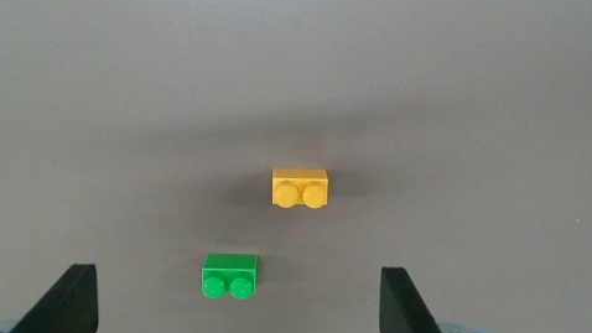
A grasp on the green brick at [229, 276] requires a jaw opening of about 6.4cm.
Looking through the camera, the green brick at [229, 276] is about 56.4cm away.
